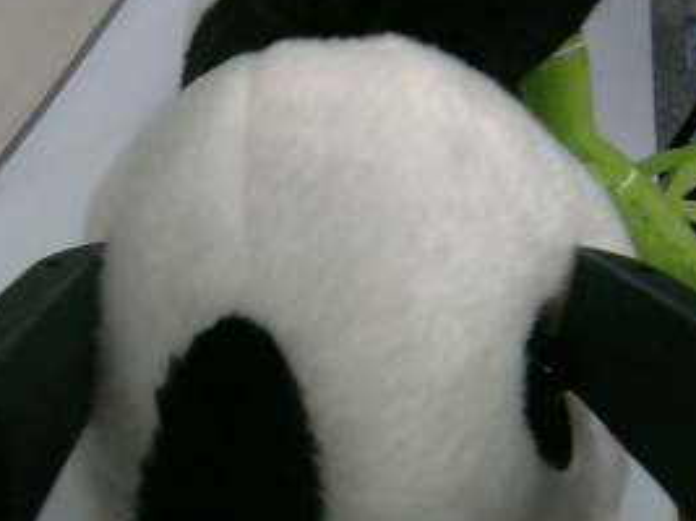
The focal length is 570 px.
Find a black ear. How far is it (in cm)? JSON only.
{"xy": [230, 485], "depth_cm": 8.0}
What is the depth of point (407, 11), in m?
0.152
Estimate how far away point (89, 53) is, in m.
0.278
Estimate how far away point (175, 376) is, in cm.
8.7
